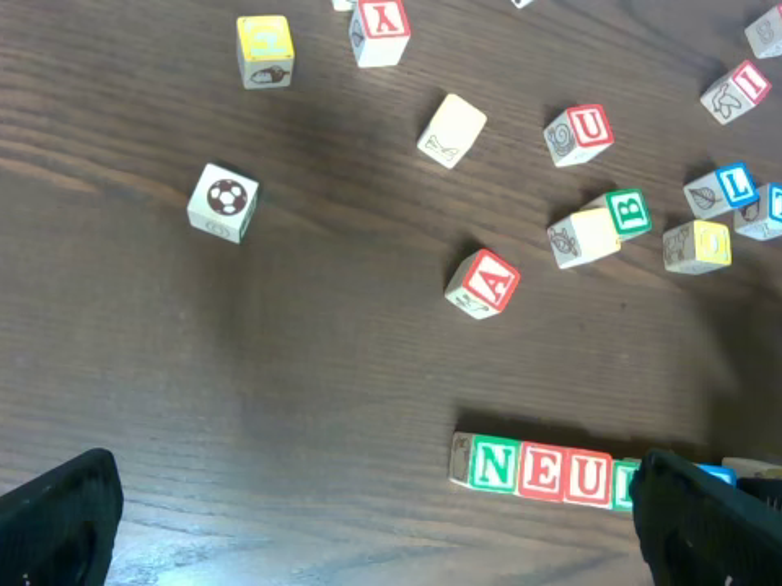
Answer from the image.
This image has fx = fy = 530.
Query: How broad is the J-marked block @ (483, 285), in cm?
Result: 3.5
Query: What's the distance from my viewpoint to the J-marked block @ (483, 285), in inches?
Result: 12.4
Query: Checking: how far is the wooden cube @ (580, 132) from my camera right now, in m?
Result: 0.357
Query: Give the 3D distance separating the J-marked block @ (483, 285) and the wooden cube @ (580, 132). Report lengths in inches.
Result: 5.3
